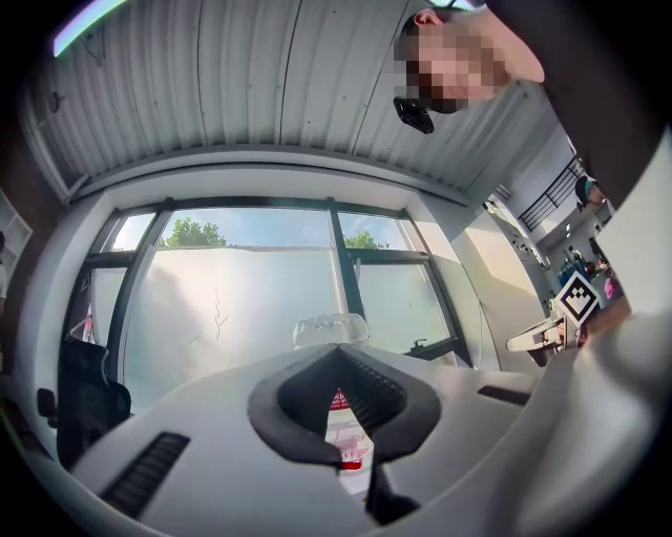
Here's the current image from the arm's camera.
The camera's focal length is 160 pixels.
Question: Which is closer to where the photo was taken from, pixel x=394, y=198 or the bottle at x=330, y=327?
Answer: The bottle at x=330, y=327.

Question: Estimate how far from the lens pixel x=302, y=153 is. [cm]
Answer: About 120.5 centimeters.

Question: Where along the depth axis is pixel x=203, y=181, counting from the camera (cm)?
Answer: About 107.4 centimeters.

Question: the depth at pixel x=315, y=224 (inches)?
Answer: About 55.2 inches.

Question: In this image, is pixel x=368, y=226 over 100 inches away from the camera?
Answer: No.

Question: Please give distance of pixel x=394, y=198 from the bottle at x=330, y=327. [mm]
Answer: About 1681 millimeters.

